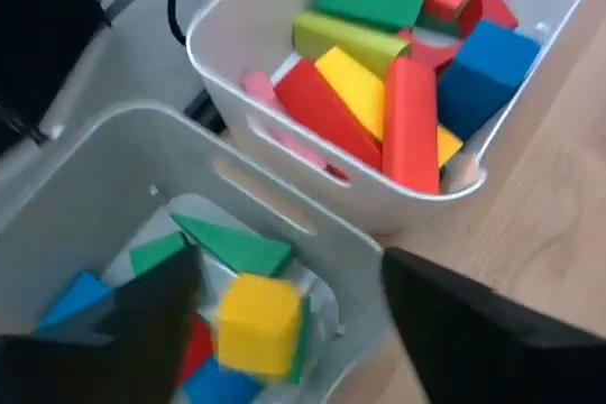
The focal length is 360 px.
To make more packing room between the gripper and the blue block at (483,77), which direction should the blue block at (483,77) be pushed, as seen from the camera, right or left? right
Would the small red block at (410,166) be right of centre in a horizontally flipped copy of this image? no
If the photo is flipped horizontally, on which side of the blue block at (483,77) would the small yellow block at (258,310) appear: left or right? right
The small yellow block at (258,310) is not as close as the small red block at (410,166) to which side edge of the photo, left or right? right
